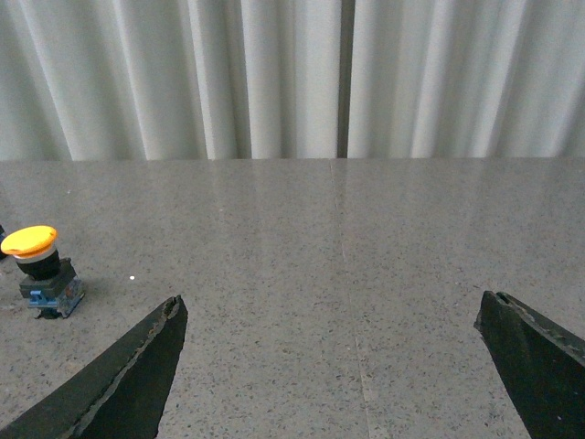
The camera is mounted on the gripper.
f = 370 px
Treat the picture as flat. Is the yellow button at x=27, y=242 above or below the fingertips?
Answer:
Above.
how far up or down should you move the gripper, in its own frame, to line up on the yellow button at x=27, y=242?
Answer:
Down 3.5 in.
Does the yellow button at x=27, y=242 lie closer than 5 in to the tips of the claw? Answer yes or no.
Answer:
No.
